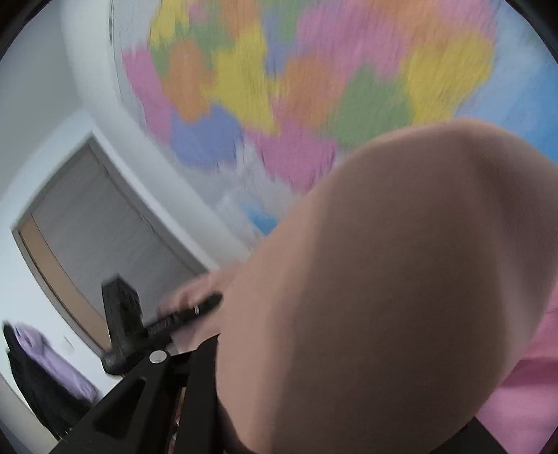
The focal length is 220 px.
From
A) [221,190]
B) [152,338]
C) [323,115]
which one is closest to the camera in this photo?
[323,115]

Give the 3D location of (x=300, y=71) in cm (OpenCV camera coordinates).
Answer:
(1.8, -13.8, 15.9)

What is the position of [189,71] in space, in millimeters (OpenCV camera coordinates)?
(-119, -211, 224)

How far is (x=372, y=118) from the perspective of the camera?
0.154m

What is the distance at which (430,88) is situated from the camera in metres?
0.103

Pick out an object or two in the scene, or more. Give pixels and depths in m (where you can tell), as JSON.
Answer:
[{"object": "pink bed cover", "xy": [530, 390]}, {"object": "grey panelled door", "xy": [96, 238], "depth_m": 0.935}]

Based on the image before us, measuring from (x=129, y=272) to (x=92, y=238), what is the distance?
31.0cm

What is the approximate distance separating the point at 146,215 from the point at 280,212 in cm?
99.7

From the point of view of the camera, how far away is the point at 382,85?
0.416ft

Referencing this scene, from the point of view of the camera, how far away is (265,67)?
0.173 metres

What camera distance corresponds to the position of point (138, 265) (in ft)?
3.385

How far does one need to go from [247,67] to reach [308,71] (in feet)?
0.234

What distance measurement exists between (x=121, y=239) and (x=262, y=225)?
1001 millimetres

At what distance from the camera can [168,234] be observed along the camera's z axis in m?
1.105

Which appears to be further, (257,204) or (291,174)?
(257,204)

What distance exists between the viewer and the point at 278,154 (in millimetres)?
265

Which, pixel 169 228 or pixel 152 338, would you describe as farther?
pixel 169 228

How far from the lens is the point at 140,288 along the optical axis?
3.384 ft
